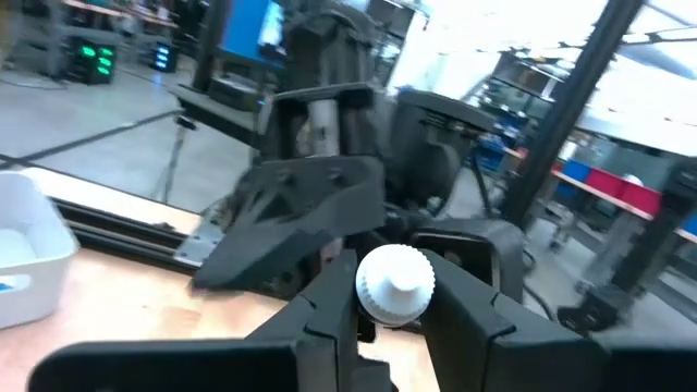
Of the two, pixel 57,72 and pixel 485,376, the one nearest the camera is pixel 485,376.
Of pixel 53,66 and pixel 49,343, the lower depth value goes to pixel 49,343.
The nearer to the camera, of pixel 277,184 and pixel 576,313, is pixel 277,184.
